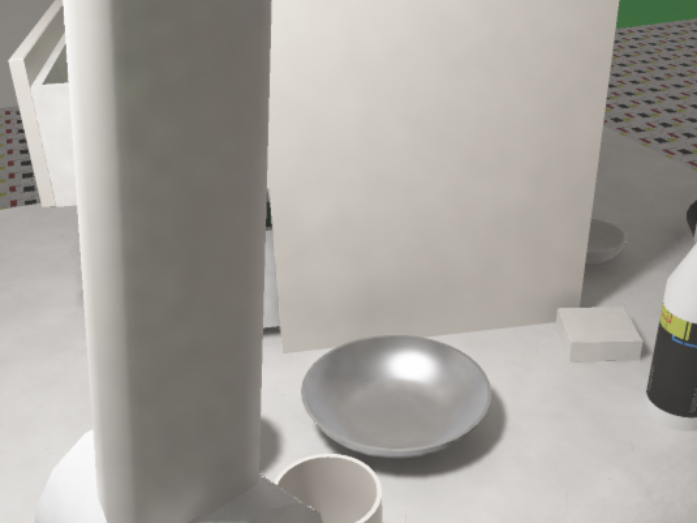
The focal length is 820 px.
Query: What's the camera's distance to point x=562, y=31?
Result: 719 mm
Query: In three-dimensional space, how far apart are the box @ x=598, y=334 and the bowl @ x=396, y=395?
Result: 211 mm
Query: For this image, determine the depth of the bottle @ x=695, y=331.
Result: 662 mm
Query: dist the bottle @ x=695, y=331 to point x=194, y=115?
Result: 529 mm
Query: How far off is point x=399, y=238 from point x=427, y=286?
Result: 64 mm
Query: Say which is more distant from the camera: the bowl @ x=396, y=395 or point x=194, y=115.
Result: the bowl @ x=396, y=395
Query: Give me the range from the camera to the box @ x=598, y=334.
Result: 800 mm
